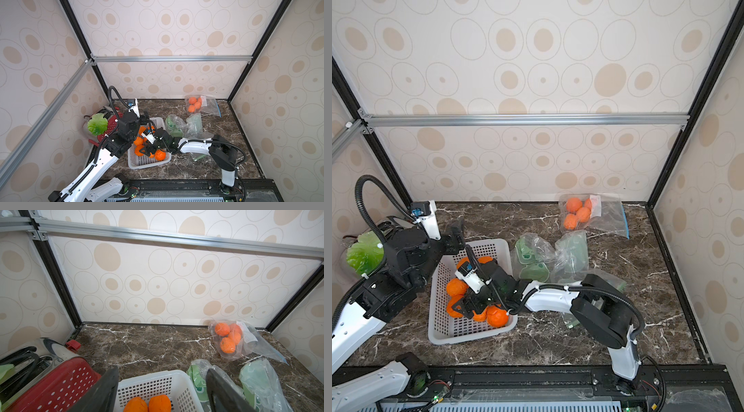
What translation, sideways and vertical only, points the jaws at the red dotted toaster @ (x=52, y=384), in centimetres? 22.6 cm to the left, 14.9 cm down
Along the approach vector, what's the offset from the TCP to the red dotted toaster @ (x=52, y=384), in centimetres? 8.3 cm
